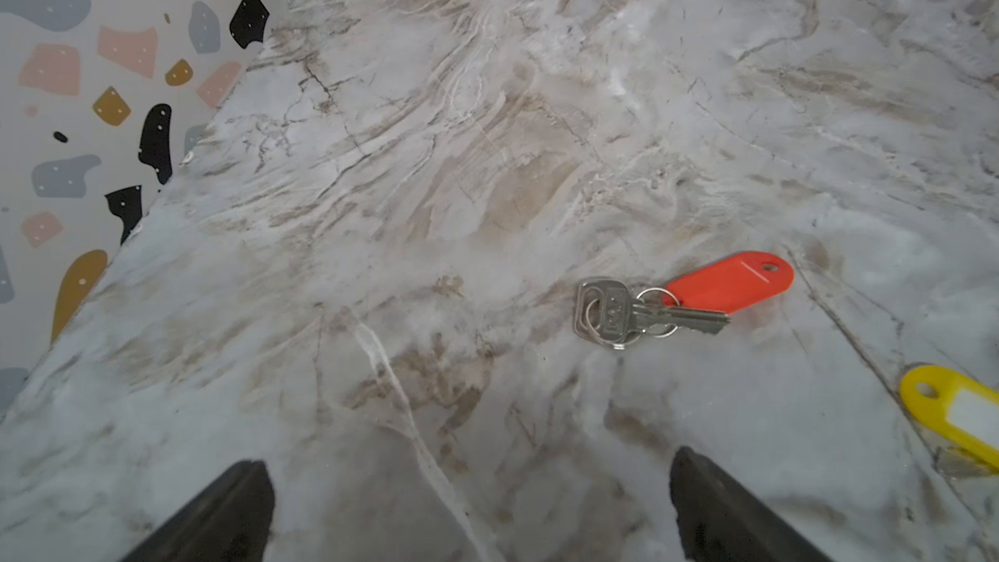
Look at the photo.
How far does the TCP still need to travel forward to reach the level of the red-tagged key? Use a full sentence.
Along the gripper's pointing direction, the red-tagged key lies ahead of the fingertips by 7.5 cm.

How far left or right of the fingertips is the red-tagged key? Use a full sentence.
The lateral offset of the red-tagged key from the gripper fingertips is 10.5 cm to the right.

